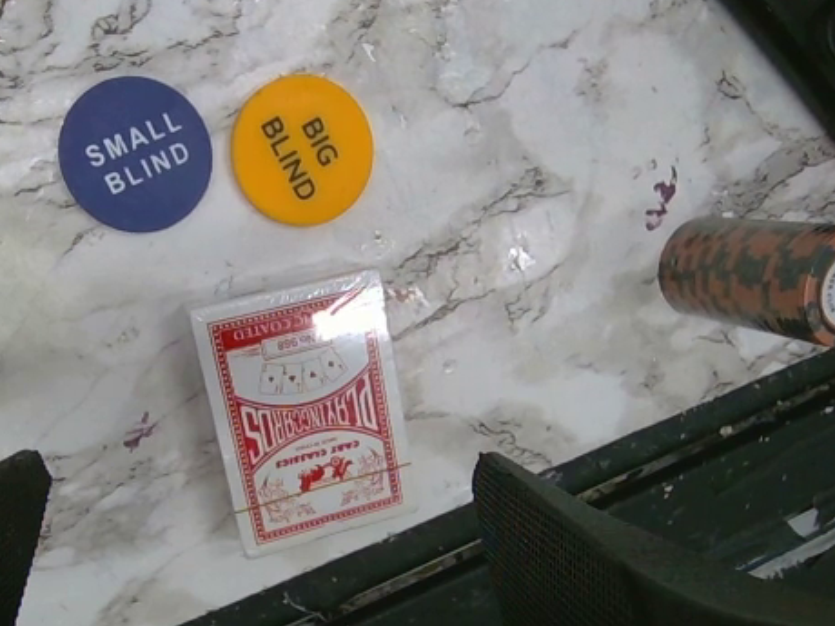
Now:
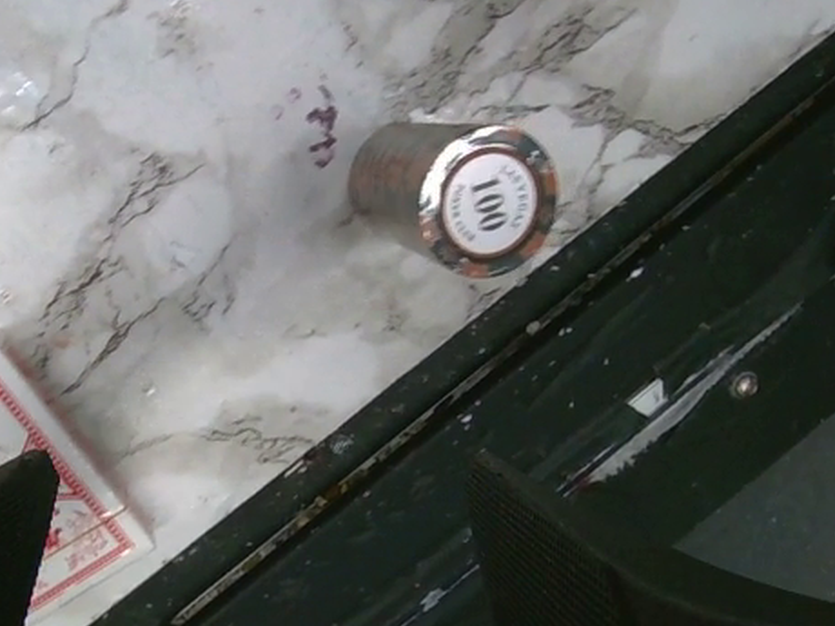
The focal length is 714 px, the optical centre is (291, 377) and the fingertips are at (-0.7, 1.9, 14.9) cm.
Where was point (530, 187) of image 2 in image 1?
out of view
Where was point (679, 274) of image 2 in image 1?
out of view
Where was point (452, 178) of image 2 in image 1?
out of view
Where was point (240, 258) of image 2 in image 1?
[563, 279]
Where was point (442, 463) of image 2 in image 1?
[639, 521]
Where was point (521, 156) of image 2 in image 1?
out of view
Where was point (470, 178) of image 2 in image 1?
out of view
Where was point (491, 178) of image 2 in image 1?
out of view
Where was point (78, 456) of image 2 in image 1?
[398, 398]
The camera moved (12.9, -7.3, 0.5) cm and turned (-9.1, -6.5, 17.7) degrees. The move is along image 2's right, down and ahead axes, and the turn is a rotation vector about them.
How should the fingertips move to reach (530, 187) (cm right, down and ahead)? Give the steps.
In image 1: out of view, so can't triangulate
Estimated depth ≈ 18.9 cm
Right of the camera = (x - centre x) × depth / focal length = (530 - 291) × 18.9 / 714 = 6.3 cm
Down from the camera = (y - centre y) × depth / focal length = (187 - 377) × 18.9 / 714 = -5.0 cm
Offset = (right, down, depth) - fingertips = (6.3, -5.0, 18.9) - (-0.7, 1.9, 14.9) = (7.0, -6.9, 4.0) cm
Would closing now pinch that exact spot? no
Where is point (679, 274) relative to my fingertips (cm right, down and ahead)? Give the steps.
In image 1: out of view, so can't triangulate
Estimated depth ≈ 28.5 cm
Right of the camera ≈ 15.7 cm
Down from the camera ≈ -4.1 cm
Offset = (right, down, depth) - fingertips = (15.7, -4.1, 28.5) - (-0.7, 1.9, 14.9) = (16.4, -6.0, 13.6) cm
Would closing now pinch that exact spot? no
